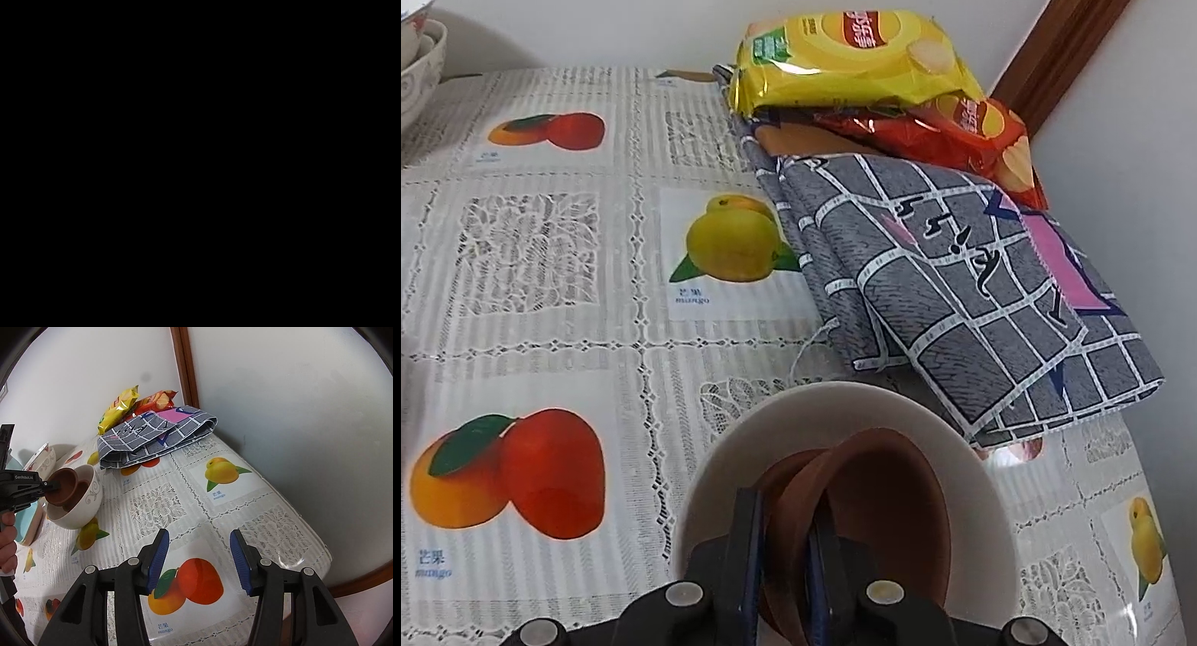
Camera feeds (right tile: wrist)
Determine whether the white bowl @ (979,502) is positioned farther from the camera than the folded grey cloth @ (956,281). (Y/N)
N

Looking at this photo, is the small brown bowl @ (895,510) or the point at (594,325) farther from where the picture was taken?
point at (594,325)

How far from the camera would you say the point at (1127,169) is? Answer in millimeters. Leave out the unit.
402

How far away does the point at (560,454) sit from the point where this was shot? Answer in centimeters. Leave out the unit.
16.3

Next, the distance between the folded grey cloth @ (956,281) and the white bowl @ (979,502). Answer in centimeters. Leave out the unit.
14.1

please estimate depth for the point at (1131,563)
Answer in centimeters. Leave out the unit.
22.1

